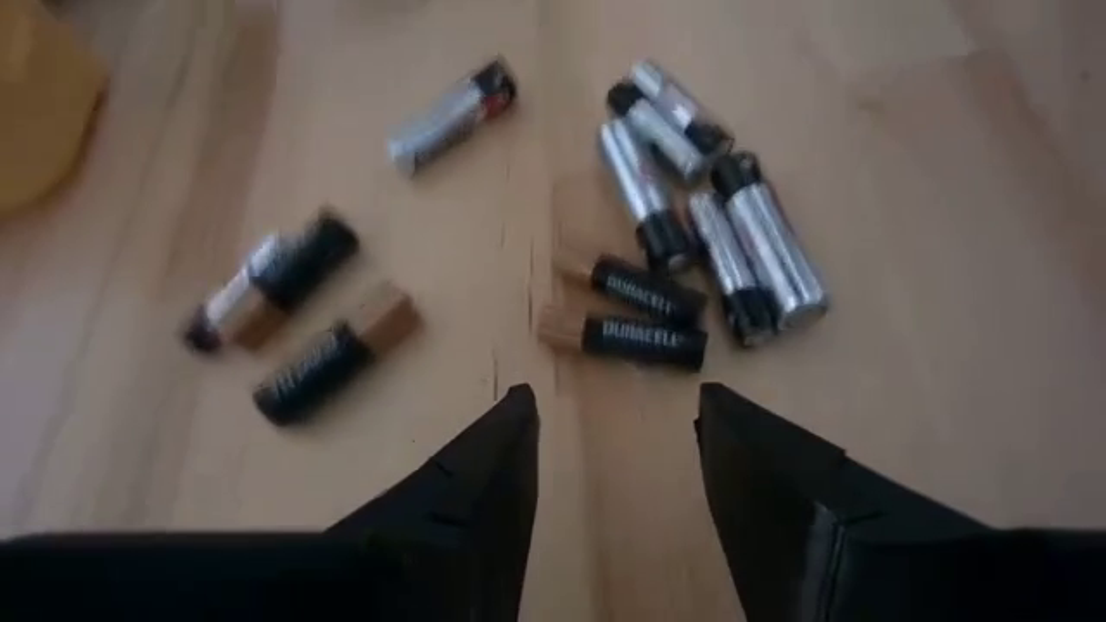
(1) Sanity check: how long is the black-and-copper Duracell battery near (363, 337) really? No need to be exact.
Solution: 5 cm
